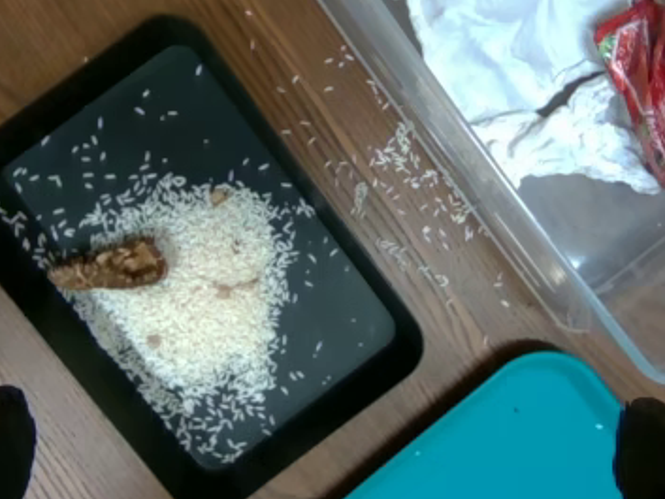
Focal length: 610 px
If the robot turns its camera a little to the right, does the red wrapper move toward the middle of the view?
yes
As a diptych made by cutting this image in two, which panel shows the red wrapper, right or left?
right
